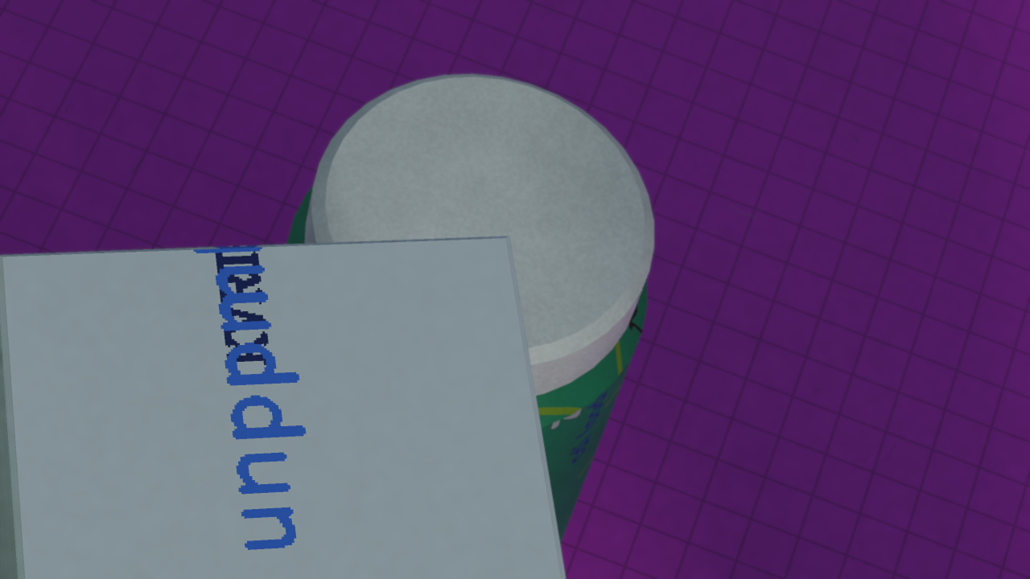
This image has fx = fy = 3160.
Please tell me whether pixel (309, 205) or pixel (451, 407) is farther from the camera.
Pixel (309, 205) sits farther back.
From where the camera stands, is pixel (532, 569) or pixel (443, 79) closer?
Pixel (532, 569) is closer.
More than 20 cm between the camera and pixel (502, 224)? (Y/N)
Y
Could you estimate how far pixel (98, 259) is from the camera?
Close to 38.5 cm.
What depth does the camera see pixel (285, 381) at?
It's about 38.0 cm away.
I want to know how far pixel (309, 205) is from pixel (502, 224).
Roughly 3.1 cm.
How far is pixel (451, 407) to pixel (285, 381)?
About 2.0 cm, straight-line.
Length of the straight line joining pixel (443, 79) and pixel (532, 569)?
My estimate is 15.7 cm.
